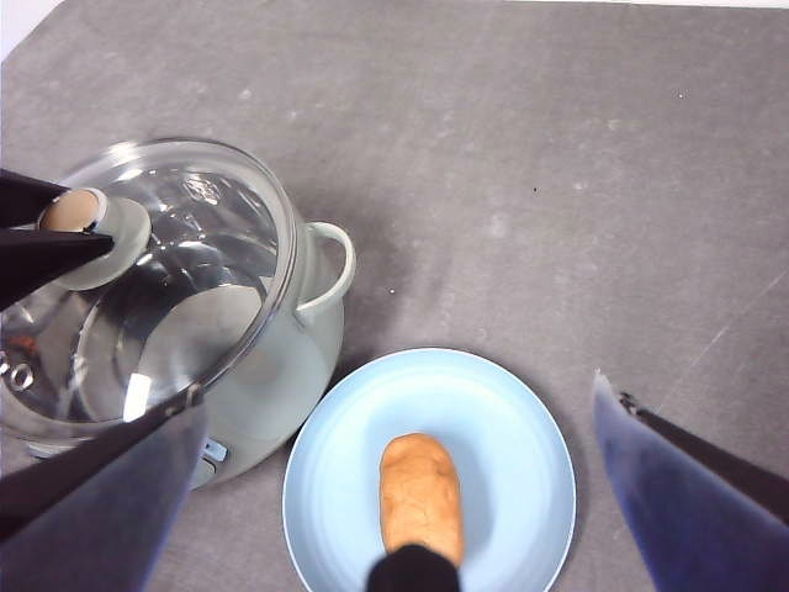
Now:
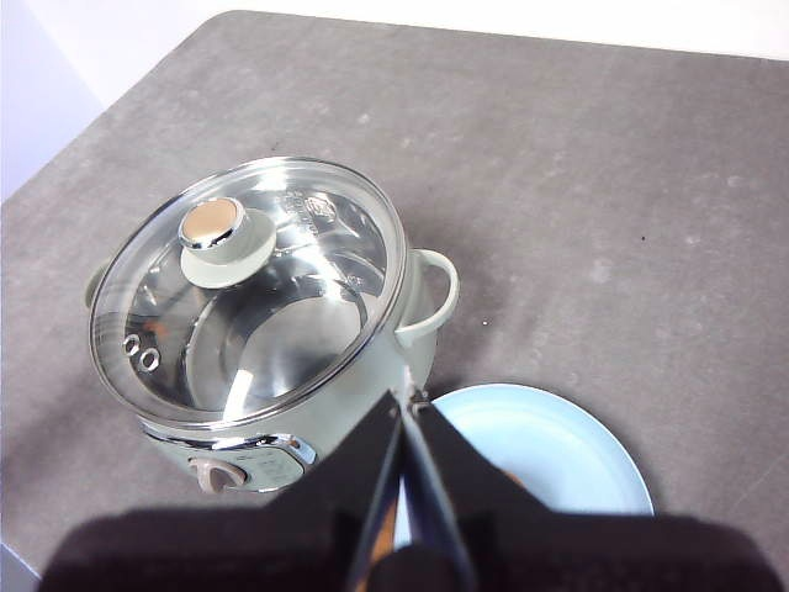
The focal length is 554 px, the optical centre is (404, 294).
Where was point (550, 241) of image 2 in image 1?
[448, 201]
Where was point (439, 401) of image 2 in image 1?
[353, 375]
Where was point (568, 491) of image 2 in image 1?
[489, 445]
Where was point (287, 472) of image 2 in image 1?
[197, 474]
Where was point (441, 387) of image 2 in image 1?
[354, 362]
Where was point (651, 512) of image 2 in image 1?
[566, 451]
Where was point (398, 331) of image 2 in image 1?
[298, 309]
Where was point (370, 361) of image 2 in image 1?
[271, 345]
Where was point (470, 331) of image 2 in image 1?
[378, 301]
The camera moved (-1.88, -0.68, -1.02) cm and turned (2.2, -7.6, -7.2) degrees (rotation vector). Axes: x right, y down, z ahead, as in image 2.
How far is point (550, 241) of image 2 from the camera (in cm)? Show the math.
Same point in image 1: (448, 201)
Lens distortion: small
Corrected for the turn = (448, 201) rotated by (-2.2, 7.6, 7.2) degrees = (533, 232)
Shift in x = 533 - 550 = -17 px
Pixels from centre = 533 - 404 = 129 px
Depth = (focal length * move right - pixels from centre * move ahead) / shift = (554 * (-1.88) - 129 * (-1.02)) / (-17) = (-1041.52 - (-131.58)) / (-17) = -909.94 / (-17) = 53.5 cm
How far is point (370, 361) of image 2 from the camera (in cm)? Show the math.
Same point in image 1: (271, 345)
Lens distortion: small
Corrected for the turn = (271, 345) rotated by (-2.2, 7.6, 7.2) degrees = (340, 353)
Shift in x = 340 - 370 = -30 px
Pixels from centre = 340 - 404 = -64 px
Depth = (focal length * move right - pixels from centre * move ahead) / shift = (554 * (-1.88) - (-64) * (-1.02)) / (-30) = (-1041.52 - 65.28) / (-30) = -1106.8 / (-30) = 36.9 cm
